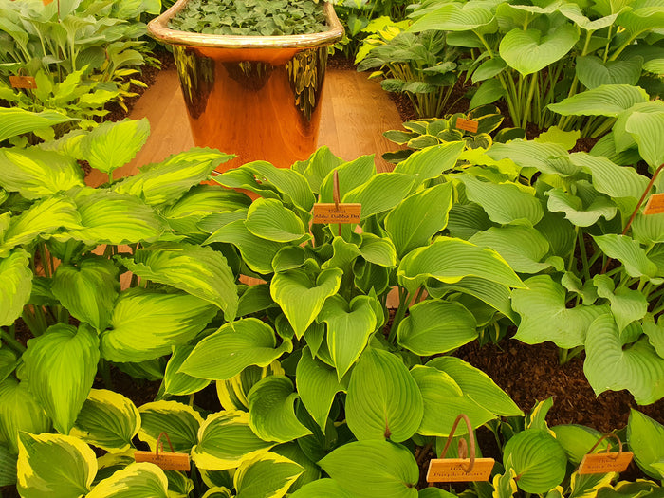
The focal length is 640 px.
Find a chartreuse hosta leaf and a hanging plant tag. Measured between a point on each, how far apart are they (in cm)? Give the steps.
Chartreuse hosta leaf: pixel (454, 265), depth ~ 109.6 cm
Hanging plant tag: pixel (459, 470), depth ~ 89.8 cm
Difference in the image plane ~ 28.3 cm
Depth difference = 109.6 - 89.8 = 19.8 cm
Distance = sqrt(difference in the image plane**2 + depth difference**2) = sqrt(28.3**2 + 19.8**2) = 34.5 cm
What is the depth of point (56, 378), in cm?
98.1
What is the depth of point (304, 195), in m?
1.288
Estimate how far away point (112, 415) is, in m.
1.074
